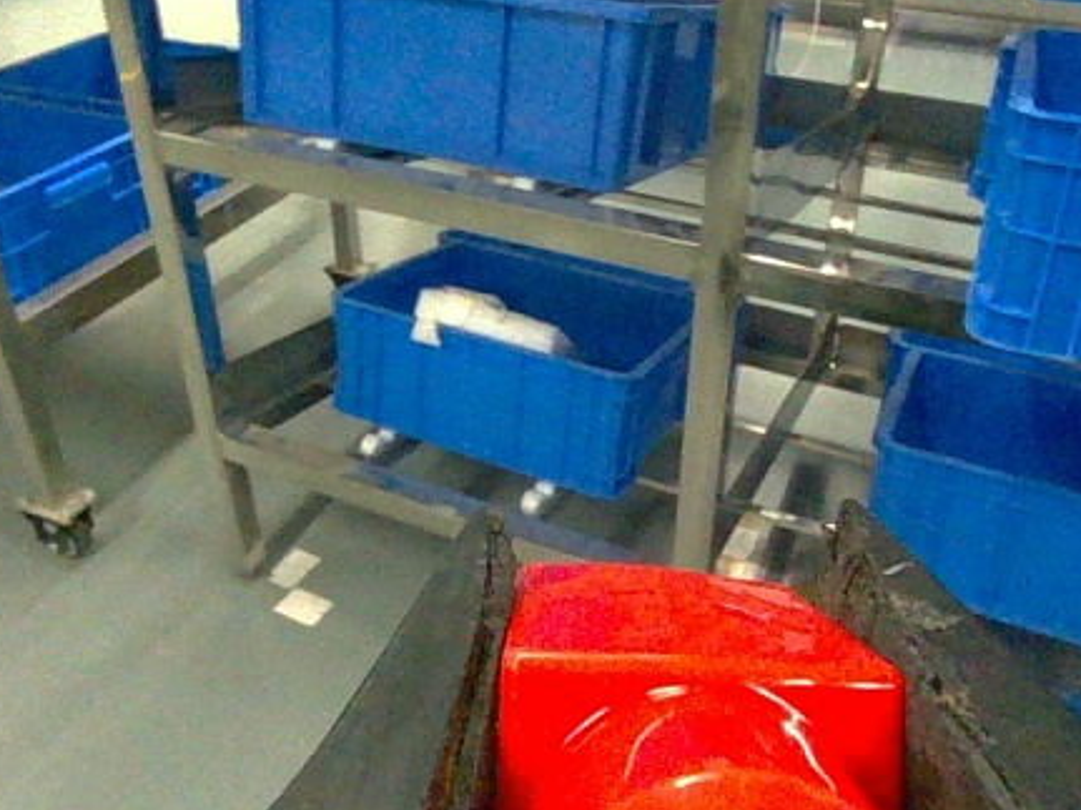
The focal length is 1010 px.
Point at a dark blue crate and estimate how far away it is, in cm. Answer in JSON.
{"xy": [477, 66], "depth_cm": 95.9}
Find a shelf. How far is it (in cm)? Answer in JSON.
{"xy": [738, 119], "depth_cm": 80.2}
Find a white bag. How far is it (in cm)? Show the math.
Location: (492, 322)
Edge pixels: (415, 313), (557, 327)
Size in pixels = √((557 - 415)² + (327 - 313)²) = 143 px
Real size ≈ 17.3 cm
Distance = focal length · real size / size in pixels = 1010 · 17.3 / 143 = 122.2 cm
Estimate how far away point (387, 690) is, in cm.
7.6
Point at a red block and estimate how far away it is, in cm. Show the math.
Location: (696, 708)
Edge pixels: (500, 728), (904, 728)
Size in pixels = 904 - 500 = 404 px
Real size ≈ 2.8 cm
Distance = focal length · real size / size in pixels = 1010 · 2.8 / 404 = 7.0 cm
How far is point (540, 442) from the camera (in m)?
1.216
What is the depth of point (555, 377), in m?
1.170
